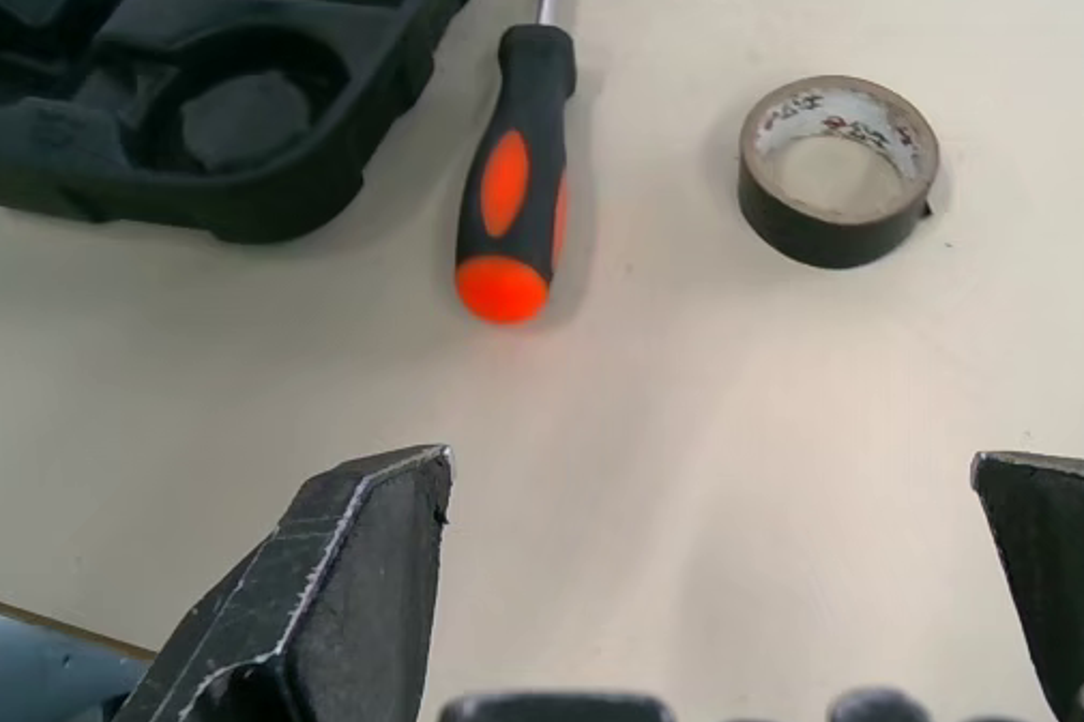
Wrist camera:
**Which direction, right or left, would you tug the dark tape roll to get it farther from the middle of the image?
[A] left [B] right**
B

**Which side of the image, left or right, is farther from the dark tape roll?
[A] left [B] right**
A

